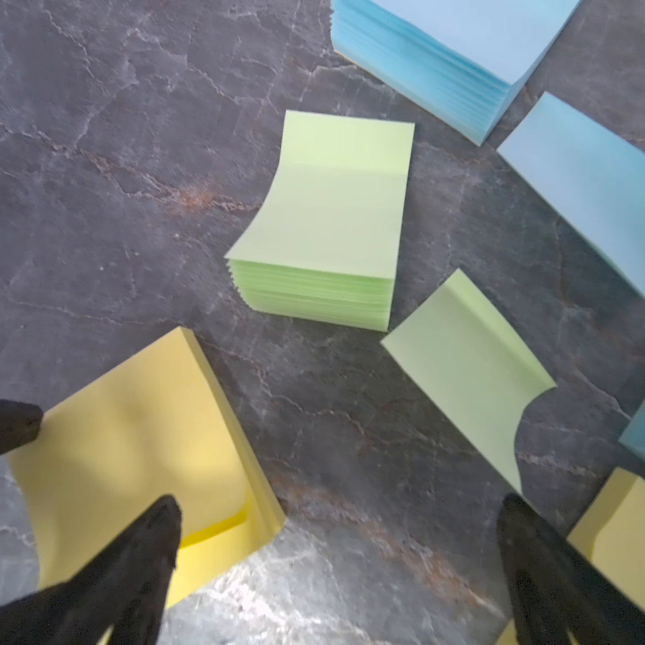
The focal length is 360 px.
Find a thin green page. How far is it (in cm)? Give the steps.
Location: (456, 345)
Opposite edges: (448, 418), (526, 346)
Size in the image = √((526 − 448)² + (418 − 346)²) = 106 px
Actual size ≈ 3.9 cm
Distance = focal length × actual size / size in the image = 360 × 3.9 / 106 = 13.2 cm
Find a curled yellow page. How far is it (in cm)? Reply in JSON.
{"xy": [176, 455], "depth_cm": 12.9}
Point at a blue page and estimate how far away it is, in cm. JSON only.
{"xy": [631, 209], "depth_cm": 13.4}
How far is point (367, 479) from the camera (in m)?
0.132
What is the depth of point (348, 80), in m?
0.158
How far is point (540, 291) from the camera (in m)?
0.139
